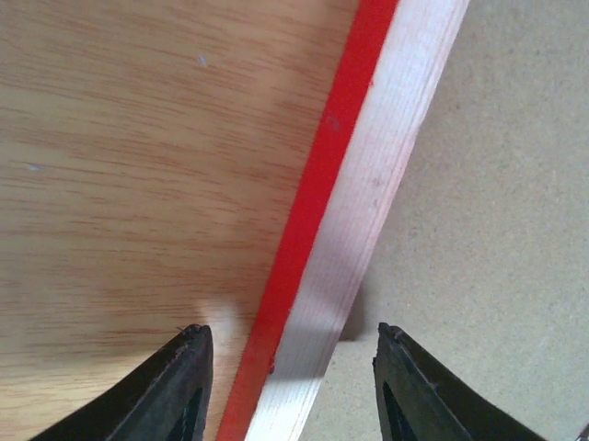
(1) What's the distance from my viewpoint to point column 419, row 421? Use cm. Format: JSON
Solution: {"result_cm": 6.8}
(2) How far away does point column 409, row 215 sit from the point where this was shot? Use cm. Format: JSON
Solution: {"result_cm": 10.6}
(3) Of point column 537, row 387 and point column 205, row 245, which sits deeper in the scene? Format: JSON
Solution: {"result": "point column 537, row 387"}
